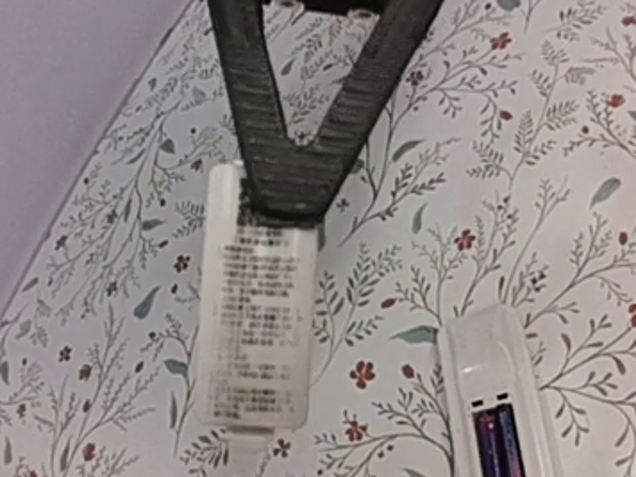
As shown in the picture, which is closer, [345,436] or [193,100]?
[345,436]

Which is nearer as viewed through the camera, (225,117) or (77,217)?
(225,117)

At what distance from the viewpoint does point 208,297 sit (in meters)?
0.13

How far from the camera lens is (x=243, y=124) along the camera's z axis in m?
0.12

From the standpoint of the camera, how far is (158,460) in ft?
1.32

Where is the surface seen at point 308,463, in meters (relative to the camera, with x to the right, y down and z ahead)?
(-0.005, 0.135, 0.350)

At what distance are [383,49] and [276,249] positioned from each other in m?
0.05

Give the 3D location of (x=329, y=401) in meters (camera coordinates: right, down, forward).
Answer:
(0.007, 0.099, 0.365)

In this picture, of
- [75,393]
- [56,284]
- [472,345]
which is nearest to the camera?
[472,345]

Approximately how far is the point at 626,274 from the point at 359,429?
0.580 feet

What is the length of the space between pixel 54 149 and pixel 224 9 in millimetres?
612

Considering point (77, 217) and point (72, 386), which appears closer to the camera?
point (72, 386)

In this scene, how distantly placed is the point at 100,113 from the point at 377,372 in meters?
0.52

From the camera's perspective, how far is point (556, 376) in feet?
1.00

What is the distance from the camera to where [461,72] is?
455 mm

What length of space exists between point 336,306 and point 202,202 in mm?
182

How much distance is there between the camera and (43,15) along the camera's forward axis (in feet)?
2.05

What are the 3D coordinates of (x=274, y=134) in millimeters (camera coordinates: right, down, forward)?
(-9, -21, 124)

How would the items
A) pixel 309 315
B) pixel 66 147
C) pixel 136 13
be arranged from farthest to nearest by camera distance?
pixel 136 13, pixel 66 147, pixel 309 315

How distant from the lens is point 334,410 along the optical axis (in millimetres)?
361

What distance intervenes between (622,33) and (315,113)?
260 mm

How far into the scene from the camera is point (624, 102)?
0.37m

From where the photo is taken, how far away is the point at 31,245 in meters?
0.64
